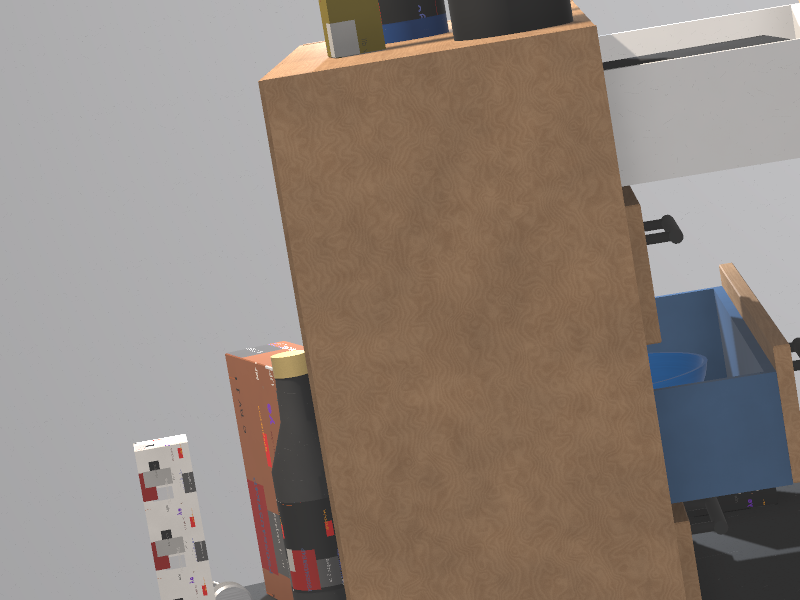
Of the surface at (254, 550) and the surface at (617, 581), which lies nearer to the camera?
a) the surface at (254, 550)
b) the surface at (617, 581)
b
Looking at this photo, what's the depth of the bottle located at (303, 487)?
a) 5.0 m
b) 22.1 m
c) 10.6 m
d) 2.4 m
d
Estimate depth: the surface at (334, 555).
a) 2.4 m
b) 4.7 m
a
